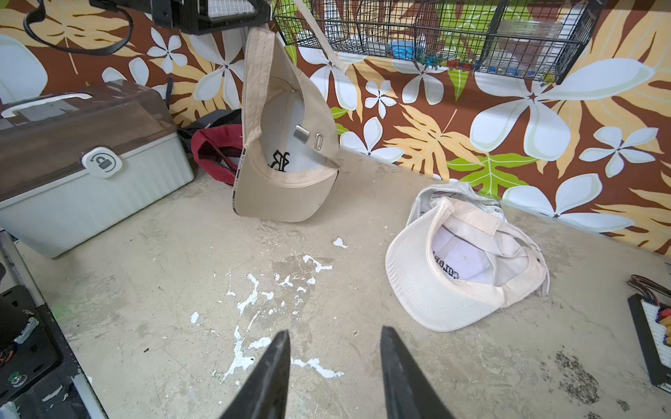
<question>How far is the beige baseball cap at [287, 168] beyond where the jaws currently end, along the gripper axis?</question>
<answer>34.3 cm.</answer>
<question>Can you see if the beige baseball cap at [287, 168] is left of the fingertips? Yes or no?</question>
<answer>Yes.</answer>
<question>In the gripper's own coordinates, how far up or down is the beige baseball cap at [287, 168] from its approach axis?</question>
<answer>3.9 cm down.</answer>
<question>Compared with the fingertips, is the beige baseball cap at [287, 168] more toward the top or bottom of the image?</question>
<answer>Top.</answer>
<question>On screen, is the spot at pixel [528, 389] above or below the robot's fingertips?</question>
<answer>Below.</answer>
